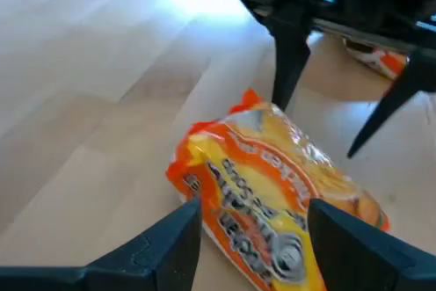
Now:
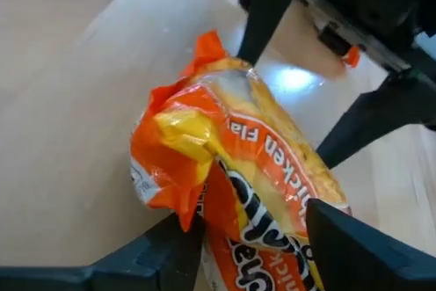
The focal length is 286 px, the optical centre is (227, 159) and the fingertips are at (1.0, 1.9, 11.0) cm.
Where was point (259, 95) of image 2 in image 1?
[269, 125]
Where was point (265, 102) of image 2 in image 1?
[271, 129]
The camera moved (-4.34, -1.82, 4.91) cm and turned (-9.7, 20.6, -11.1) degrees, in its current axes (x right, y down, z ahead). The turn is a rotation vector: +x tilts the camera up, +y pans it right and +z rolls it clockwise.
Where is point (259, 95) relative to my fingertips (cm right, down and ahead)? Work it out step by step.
Same point in image 1: (269, 125)
Lens distortion: small
Without the rotation = (269, 125) rotated by (9.7, -20.6, 11.1) degrees = (176, 73)
Parallax in x = 176 - 259 = -83 px
Pixels from centre = 176 - 227 = -51 px
Depth = (focal length * move right - pixels from centre * move ahead) / parallax = (286 * (-4.34) - (-51) * 4.91) / (-83) = (-1241.24 - (-250.41)) / (-83) = -990.83 / (-83) = 11.9 cm
Right of the camera = (x - centre x) * depth / focal length = (259 - 227) * 11.9 / 286 = 1.3 cm
Down from the camera = (y - centre y) * depth / focal length = (95 - 159) * 11.9 / 286 = -2.7 cm
From the fingertips = (right, down, depth) - fingertips = (1.3, -2.7, 11.9) - (1.0, 1.9, 11.0) = (0.3, -4.6, 0.9) cm
Between the fingers? no
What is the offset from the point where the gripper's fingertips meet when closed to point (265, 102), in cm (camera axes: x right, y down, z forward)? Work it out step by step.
Same point in image 1: (271, 129)
Lens distortion: small
Without the rotation = (271, 129) rotated by (9.7, -20.6, 11.1) degrees = (177, 77)
Parallax in x = 177 - 265 = -88 px
Pixels from centre = 177 - 227 = -50 px
Depth = (focal length * move right - pixels from centre * move ahead) / parallax = (286 * (-4.34) - (-50) * 4.91) / (-88) = (-1241.24 - (-245.5)) / (-88) = -995.74 / (-88) = 11.3 cm
Right of the camera = (x - centre x) * depth / focal length = (265 - 227) * 11.3 / 286 = 1.5 cm
Down from the camera = (y - centre y) * depth / focal length = (102 - 159) * 11.3 / 286 = -2.3 cm
From the fingertips = (right, down, depth) - fingertips = (1.5, -2.3, 11.3) - (1.0, 1.9, 11.0) = (0.5, -4.2, 0.3) cm
Between the fingers? no
